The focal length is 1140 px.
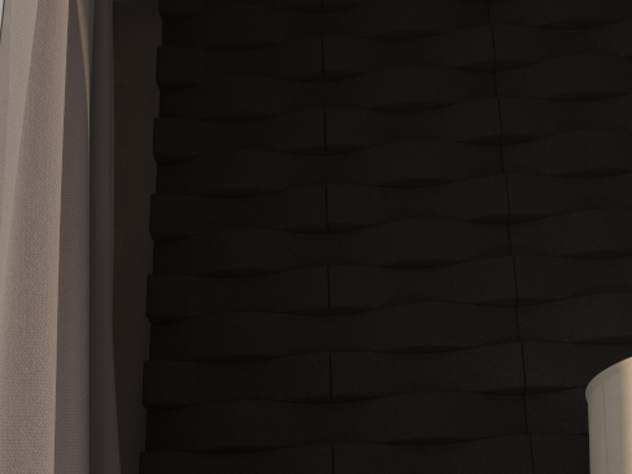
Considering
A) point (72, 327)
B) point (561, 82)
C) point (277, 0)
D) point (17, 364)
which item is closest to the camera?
point (17, 364)

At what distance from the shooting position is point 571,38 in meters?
2.72

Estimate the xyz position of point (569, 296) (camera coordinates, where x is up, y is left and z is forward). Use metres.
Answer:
(-0.13, -0.54, 2.42)

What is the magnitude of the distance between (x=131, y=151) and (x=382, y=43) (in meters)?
0.65

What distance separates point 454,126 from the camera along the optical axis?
2.62 metres

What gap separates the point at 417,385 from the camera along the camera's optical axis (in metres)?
2.38

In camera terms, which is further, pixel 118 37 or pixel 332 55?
pixel 118 37

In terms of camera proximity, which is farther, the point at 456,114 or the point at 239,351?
the point at 456,114

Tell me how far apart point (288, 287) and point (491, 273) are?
44cm

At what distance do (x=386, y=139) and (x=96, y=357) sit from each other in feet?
2.91

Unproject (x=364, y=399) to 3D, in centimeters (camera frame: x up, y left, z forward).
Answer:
(-34, -10, 237)

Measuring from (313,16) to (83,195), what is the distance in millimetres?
1146

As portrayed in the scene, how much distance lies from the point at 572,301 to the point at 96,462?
3.42ft

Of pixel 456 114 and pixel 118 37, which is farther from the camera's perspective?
pixel 118 37

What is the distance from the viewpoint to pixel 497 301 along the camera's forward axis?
243 centimetres

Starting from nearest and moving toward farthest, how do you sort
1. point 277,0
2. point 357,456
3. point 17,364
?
point 17,364 < point 357,456 < point 277,0

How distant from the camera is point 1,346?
158 centimetres

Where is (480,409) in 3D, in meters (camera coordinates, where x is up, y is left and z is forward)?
(-0.36, -0.34, 2.33)

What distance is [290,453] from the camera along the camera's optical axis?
7.61 ft

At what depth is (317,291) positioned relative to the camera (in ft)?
8.06

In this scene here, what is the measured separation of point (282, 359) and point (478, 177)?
60 centimetres

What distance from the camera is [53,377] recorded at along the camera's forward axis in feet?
5.31

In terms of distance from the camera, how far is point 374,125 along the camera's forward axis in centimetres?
265
